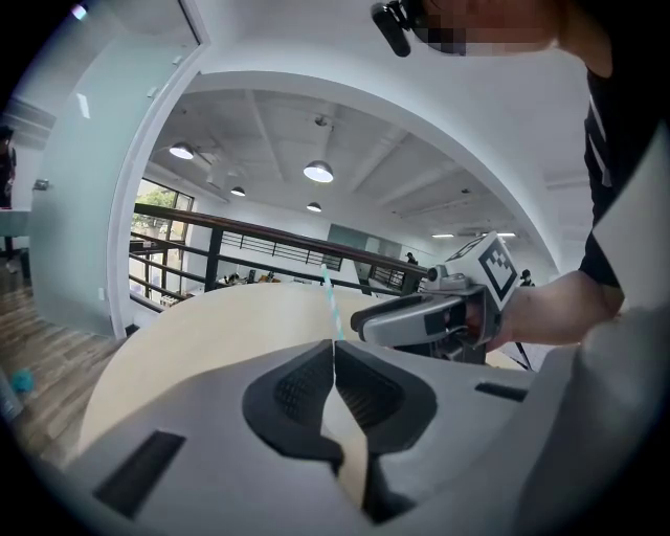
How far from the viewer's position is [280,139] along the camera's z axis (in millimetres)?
3451

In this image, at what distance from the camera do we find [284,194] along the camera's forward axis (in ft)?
20.087

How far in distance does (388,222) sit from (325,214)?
2.965 meters

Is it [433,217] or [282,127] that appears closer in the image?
[282,127]

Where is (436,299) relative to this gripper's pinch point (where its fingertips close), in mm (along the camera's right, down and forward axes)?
(98, -18, 37)

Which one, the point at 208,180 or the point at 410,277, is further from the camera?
the point at 208,180

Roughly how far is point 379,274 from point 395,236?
2009 millimetres

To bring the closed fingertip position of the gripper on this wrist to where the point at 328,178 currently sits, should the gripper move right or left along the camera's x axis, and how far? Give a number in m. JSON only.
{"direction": "left", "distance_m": 0.124}

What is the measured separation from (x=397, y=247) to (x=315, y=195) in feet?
14.897

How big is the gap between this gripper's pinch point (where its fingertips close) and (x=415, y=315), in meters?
0.068

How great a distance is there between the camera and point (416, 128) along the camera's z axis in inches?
39.43

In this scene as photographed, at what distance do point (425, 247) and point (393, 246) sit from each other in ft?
6.165

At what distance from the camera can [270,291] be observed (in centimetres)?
53.9

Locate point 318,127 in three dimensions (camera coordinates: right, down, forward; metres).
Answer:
(-0.362, -3.109, 2.854)

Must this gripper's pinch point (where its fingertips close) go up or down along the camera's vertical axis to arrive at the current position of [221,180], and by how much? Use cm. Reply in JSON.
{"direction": "up", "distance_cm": 226.3}

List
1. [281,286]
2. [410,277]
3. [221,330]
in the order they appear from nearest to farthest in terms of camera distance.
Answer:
[221,330]
[281,286]
[410,277]

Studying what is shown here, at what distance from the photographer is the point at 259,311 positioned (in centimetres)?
38.5

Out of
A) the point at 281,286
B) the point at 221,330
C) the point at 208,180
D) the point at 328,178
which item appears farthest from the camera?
the point at 208,180

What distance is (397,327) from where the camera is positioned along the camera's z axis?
13.4cm

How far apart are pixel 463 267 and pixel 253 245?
737.0 cm

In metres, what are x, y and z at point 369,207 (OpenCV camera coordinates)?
(1.505, -2.574, 6.665)

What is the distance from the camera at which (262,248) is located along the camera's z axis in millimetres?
6568

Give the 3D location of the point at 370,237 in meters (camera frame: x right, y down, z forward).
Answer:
(1.616, -1.327, 7.106)

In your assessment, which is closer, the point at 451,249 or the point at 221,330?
the point at 221,330

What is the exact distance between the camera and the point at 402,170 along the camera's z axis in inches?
152.33

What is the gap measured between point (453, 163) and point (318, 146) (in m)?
3.345

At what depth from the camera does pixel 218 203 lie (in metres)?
5.611
